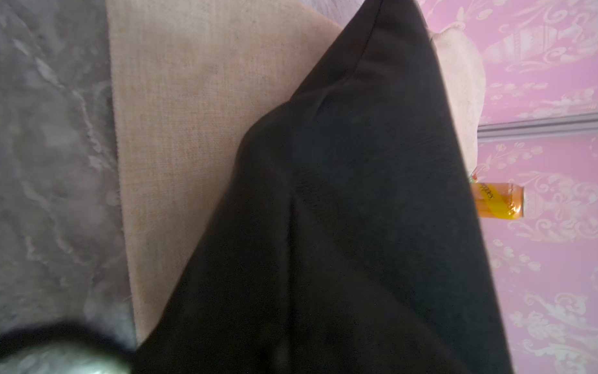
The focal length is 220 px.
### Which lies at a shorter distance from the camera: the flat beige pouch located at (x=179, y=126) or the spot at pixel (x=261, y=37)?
Closer: the flat beige pouch located at (x=179, y=126)

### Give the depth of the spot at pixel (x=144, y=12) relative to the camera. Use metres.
Somewhere near 0.097m.

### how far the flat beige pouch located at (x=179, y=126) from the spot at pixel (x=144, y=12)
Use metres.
Approximately 0.048m.

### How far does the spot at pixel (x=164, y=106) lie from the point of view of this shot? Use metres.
0.104m.

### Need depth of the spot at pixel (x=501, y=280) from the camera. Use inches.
23.8in or so.

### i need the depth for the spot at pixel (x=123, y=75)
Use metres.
0.093m.

